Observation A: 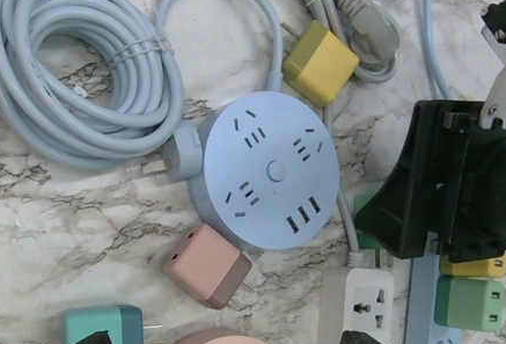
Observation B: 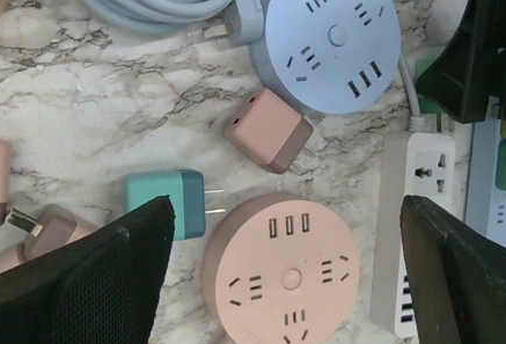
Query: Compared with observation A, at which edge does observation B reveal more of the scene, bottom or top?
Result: bottom
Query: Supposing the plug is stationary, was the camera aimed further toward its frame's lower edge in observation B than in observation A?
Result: yes
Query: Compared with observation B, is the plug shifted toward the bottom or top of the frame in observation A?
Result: bottom
